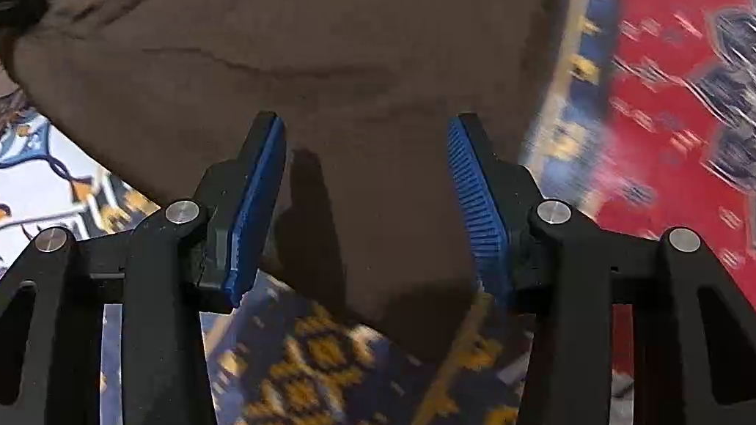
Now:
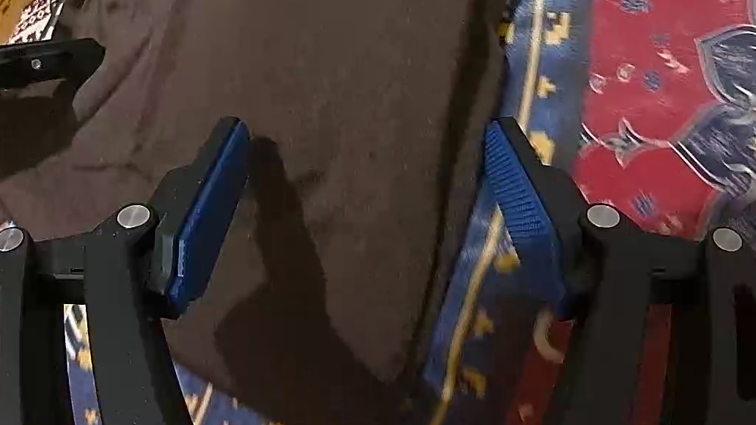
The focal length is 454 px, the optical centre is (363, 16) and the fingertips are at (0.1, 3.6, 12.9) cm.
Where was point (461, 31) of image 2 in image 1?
out of view
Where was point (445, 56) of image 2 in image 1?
out of view
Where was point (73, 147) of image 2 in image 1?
[115, 38]
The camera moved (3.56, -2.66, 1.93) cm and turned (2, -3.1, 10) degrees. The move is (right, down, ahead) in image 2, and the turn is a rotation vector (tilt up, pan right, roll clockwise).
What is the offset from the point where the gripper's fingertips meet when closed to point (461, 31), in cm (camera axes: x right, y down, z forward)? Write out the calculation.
In image 1: out of view, so can't triangulate
Depth by eye ~ 12.0 cm
Right of the camera = (x - centre x) * depth / focal length = (461 - 363) * 12.0 / 454 = 2.6 cm
Down from the camera = (y - centre y) * depth / focal length = (31 - 16) * 12.0 / 454 = 0.4 cm
Offset = (right, down, depth) - fingertips = (2.6, 0.4, 12.0) - (0.1, 3.6, 12.9) = (2.5, -3.2, -0.9) cm
Between the fingers? no
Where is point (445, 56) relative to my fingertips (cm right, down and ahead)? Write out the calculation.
In image 1: out of view, so can't triangulate
Depth by eye ~ 11.9 cm
Right of the camera = (x - centre x) * depth / focal length = (445 - 363) * 11.9 / 454 = 2.1 cm
Down from the camera = (y - centre y) * depth / focal length = (56 - 16) * 11.9 / 454 = 1.0 cm
Offset = (right, down, depth) - fingertips = (2.1, 1.0, 11.9) - (0.1, 3.6, 12.9) = (2.0, -2.6, -1.0) cm
Between the fingers? no
